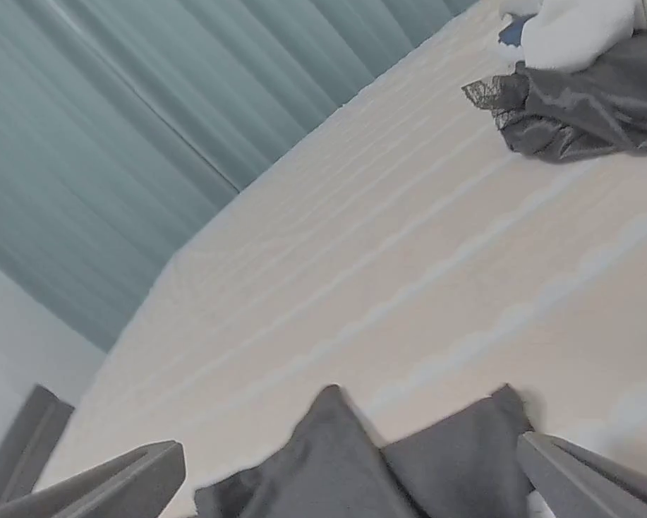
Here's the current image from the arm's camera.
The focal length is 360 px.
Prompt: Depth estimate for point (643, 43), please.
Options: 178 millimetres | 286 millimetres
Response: 178 millimetres

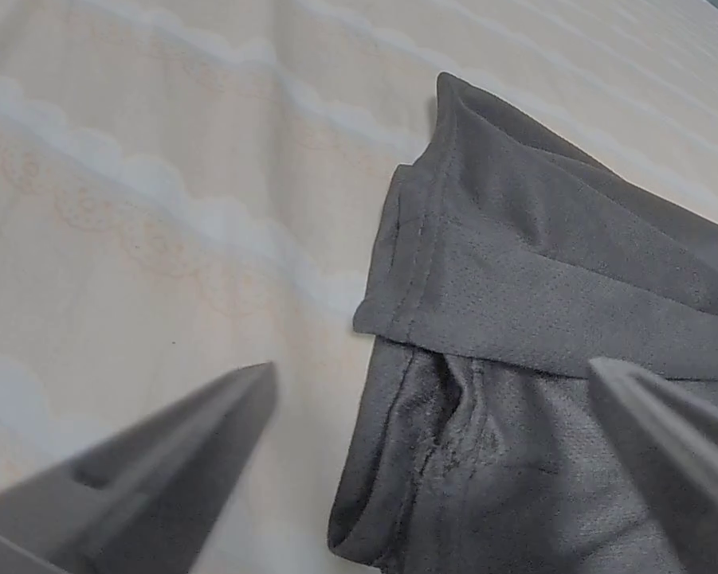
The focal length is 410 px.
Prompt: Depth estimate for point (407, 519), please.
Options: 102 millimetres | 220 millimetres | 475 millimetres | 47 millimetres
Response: 102 millimetres

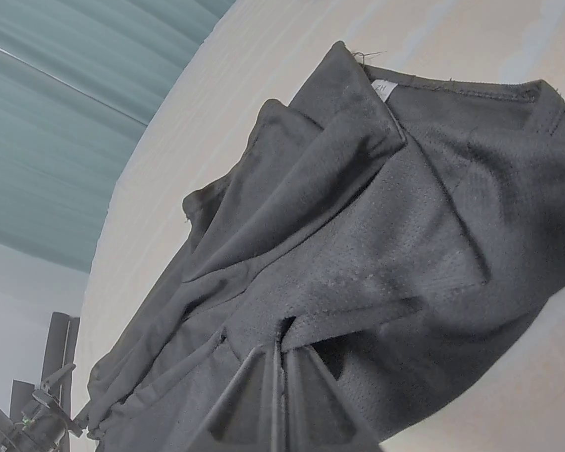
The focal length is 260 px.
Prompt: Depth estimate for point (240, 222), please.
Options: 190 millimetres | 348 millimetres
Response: 190 millimetres

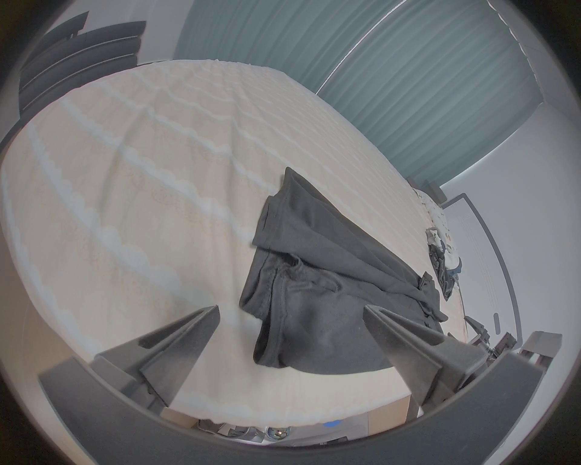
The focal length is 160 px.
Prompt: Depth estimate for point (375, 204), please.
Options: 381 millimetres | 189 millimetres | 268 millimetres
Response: 381 millimetres

